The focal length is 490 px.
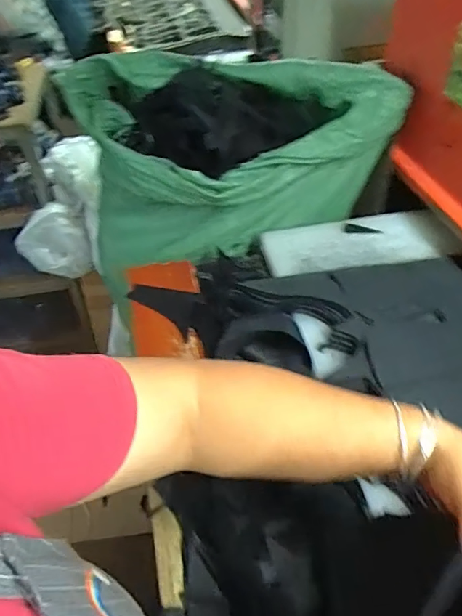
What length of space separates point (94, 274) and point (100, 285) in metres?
0.037

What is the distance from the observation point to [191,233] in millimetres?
943

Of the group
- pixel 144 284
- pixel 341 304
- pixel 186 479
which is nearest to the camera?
pixel 186 479

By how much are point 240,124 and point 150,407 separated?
63.2cm

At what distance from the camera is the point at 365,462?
37.1cm

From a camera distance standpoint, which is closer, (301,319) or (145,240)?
(301,319)

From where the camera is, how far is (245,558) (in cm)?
44.3

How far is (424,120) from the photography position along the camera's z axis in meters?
0.807

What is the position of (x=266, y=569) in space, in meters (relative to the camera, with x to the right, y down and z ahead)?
(0.031, 0.232, 0.433)

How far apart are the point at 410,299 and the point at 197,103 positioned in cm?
47.1

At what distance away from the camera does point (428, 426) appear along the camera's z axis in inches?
14.61

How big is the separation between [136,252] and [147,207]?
5.29 inches

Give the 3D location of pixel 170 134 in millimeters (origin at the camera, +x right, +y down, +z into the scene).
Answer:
(-103, -296, 834)

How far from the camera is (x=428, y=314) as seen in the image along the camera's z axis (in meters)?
0.702

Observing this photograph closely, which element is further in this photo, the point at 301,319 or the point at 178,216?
the point at 178,216

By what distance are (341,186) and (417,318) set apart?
1.081 ft

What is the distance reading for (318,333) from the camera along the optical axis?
2.361 feet

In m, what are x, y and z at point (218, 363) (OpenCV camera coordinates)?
(-0.010, 0.045, 0.398)

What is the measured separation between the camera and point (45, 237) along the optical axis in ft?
4.552

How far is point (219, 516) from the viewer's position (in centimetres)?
48.8

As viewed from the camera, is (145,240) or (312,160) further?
(145,240)

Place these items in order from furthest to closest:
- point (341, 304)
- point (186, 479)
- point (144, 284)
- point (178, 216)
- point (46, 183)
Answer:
point (46, 183), point (178, 216), point (144, 284), point (341, 304), point (186, 479)
